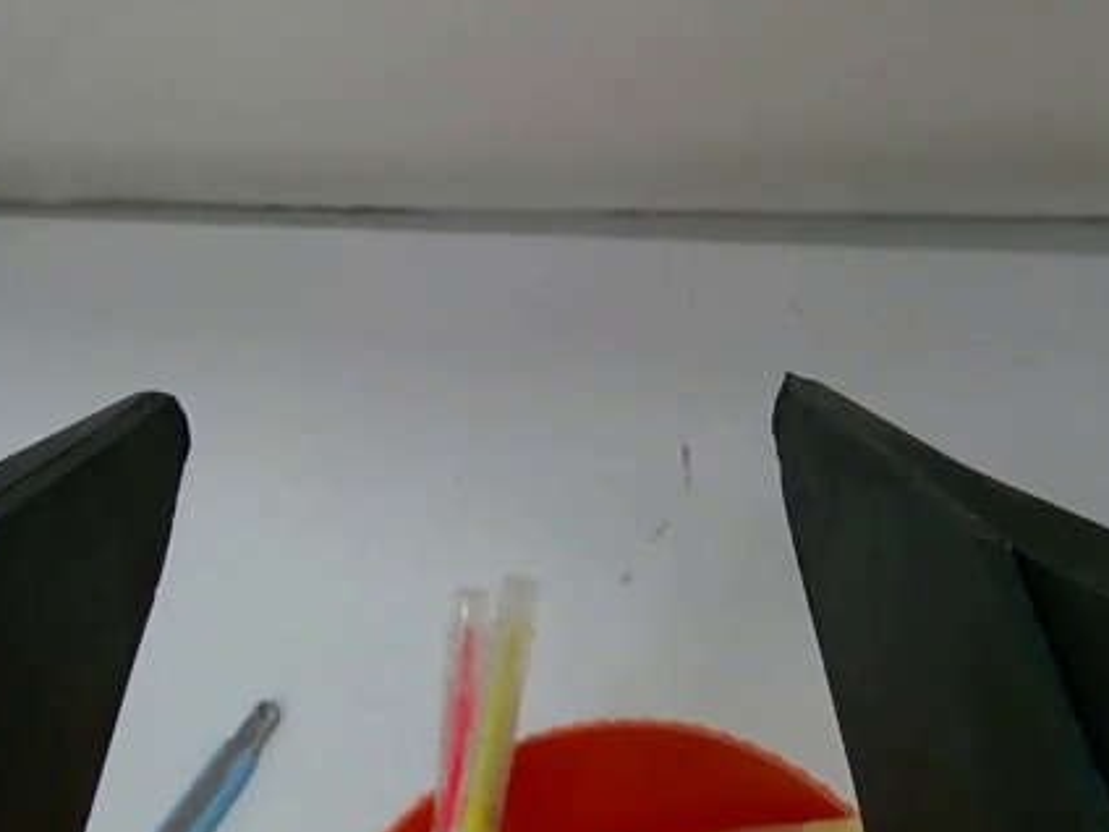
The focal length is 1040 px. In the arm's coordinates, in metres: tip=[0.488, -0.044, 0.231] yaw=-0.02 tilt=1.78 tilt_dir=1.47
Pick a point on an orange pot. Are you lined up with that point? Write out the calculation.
Orange pot: at (676, 783)
Going straight down, the gripper lands at: (704, 802)
Gap right in the image: about -0.006 m
Gap up in the image: about 0.006 m
Image right, in the arm's axes = (cos(yaw), sin(yaw)) = (cos(-0.02), sin(-0.02)) = (1.000, -0.020)
Image up, in the arm's axes = (-sin(yaw), cos(yaw)) = (0.020, 1.000)
Move = gap right * image right + gap up * image up = -0.006 * (1.000, -0.020) + 0.006 * (0.020, 1.000) = (-0.006, 0.006) m
Goal = tip + move = (0.488, -0.044) + (-0.006, 0.006) = (0.482, -0.038) m
Distance to move = sqrt((-0.006)^2 + 0.006^2) = 0.008 m
Lined up (within 0.02 m)? 0.008 < 0.02, so yes
